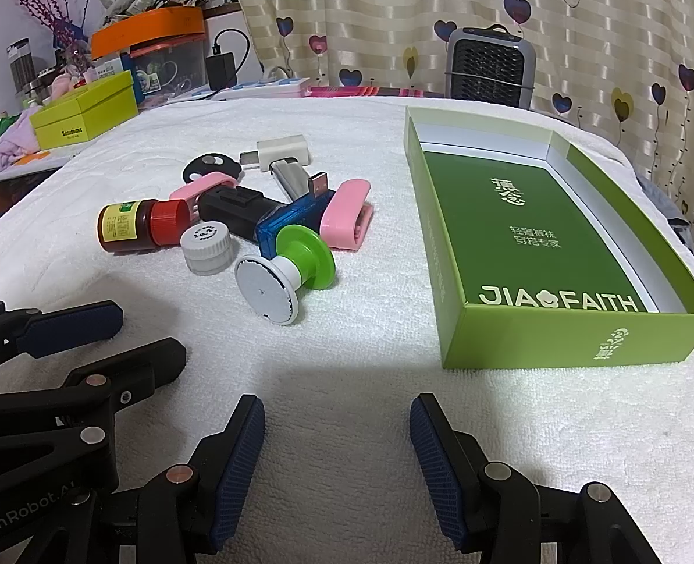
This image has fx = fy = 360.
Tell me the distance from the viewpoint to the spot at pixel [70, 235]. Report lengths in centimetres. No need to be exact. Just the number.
22

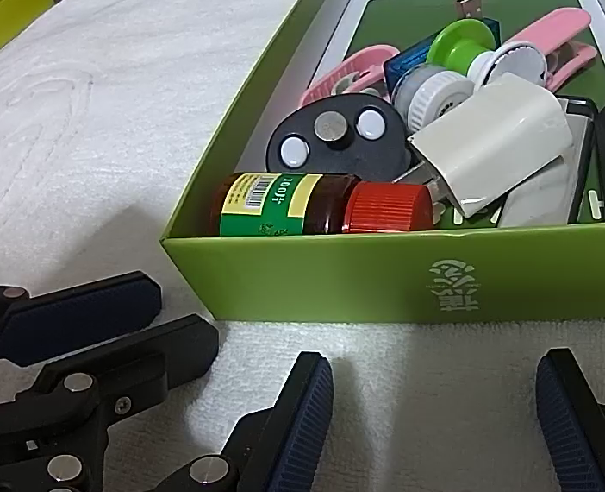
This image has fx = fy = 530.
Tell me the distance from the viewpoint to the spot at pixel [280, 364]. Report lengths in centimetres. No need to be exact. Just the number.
14

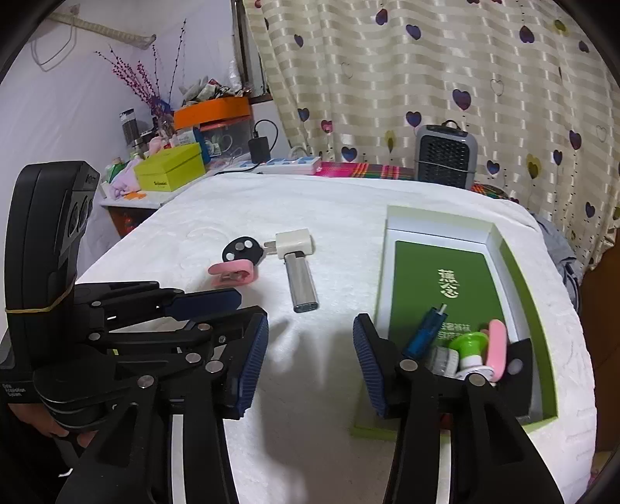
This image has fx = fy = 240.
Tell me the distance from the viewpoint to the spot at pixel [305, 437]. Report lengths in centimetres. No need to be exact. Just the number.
12

